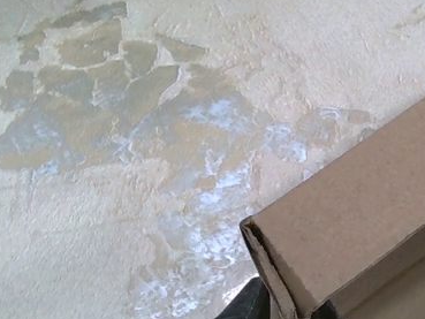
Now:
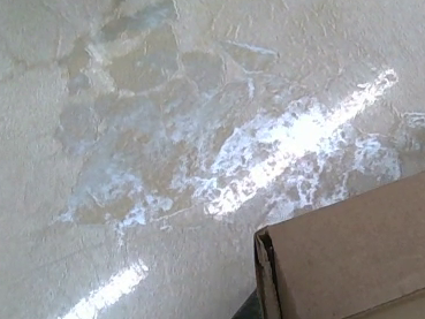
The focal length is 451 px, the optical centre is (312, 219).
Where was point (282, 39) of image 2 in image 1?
[214, 38]
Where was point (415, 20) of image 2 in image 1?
[336, 33]
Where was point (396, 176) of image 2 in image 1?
[301, 158]
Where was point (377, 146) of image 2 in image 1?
[286, 132]
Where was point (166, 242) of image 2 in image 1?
[71, 192]
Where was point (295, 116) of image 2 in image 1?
[214, 99]
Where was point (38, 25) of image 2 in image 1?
[10, 11]
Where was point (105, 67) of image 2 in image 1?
[56, 46]
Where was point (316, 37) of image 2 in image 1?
[244, 39]
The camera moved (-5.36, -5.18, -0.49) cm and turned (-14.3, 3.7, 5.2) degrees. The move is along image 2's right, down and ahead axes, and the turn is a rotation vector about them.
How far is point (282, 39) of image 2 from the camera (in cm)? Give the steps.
Match in image 1: (214, 38)
Lens distortion: small
Corrected for the turn = (214, 38) rotated by (14.3, -3.7, -5.2) degrees = (141, -102)
Parallax in x = 141 - 282 = -141 px
Pixels from centre = 141 - 312 = -171 px
Depth = (focal length · move right - pixels from centre · move ahead) / parallax = (451 · (-5.36) - (-171) · (-0.49)) / (-141) = (-2417.36 - 83.79) / (-141) = -2501.15 / (-141) = 17.7 cm
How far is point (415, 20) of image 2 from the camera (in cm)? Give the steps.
Match in image 1: (336, 33)
Lens distortion: small
Corrected for the turn = (336, 33) rotated by (14.3, -3.7, -5.2) degrees = (283, -117)
Parallax in y = -117 - 20 = -137 px
Pixels from centre = -117 - 219 = -336 px
Depth = (focal length · move down - pixels from centre · move ahead) / parallax = (451 · (-5.18) - (-336) · (-0.49)) / (-137) = (-2336.18 - 164.64) / (-137) = -2500.82 / (-137) = 18.3 cm
